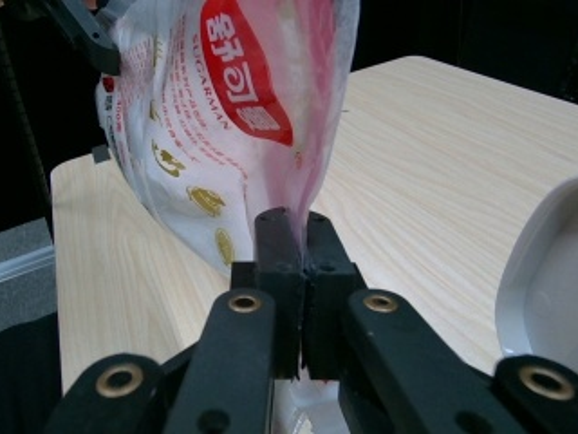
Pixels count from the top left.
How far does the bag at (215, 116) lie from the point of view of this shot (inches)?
Close to 5.2 inches.
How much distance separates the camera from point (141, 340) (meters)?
Depth: 0.275 meters.
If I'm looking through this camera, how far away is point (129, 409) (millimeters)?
Somewhere near 50 millimeters.
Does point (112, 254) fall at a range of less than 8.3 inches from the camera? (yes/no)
no
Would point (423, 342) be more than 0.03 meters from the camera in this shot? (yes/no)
yes
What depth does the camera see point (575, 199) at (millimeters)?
I'd estimate 109 millimeters.
